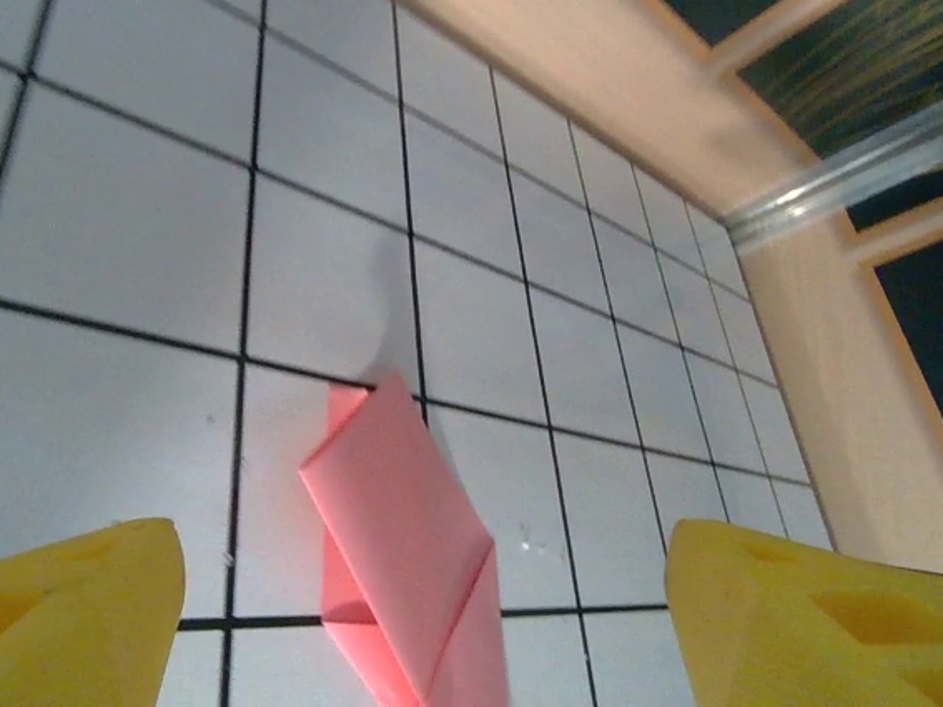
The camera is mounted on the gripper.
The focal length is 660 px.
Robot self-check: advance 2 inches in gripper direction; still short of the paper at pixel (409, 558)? Yes
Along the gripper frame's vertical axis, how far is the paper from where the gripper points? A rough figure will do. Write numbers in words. Down five inches
